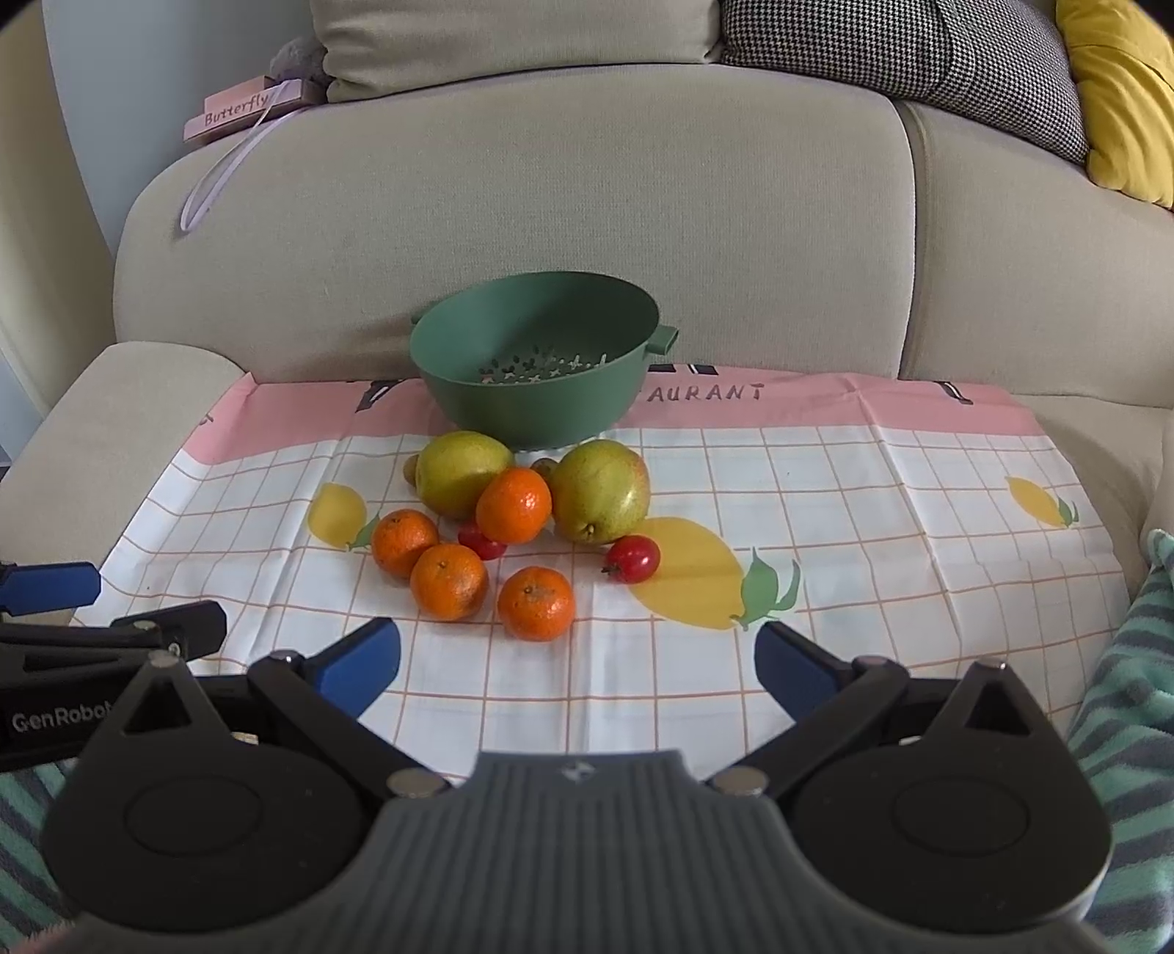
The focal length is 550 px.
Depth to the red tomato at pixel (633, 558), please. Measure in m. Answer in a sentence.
Its depth is about 0.317 meters.
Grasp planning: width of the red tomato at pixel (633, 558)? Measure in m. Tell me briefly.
Something like 0.030 meters.
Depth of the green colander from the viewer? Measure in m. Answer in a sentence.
The green colander sits about 0.506 meters away.
